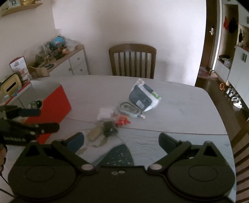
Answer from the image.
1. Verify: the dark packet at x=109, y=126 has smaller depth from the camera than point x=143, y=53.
Yes
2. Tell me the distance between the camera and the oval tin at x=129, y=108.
Approx. 37.0 cm
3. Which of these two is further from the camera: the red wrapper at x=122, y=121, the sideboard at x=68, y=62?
The sideboard
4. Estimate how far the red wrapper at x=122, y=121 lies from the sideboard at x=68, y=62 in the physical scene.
Approx. 85.9 cm
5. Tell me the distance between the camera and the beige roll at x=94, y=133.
Approx. 30.7 cm
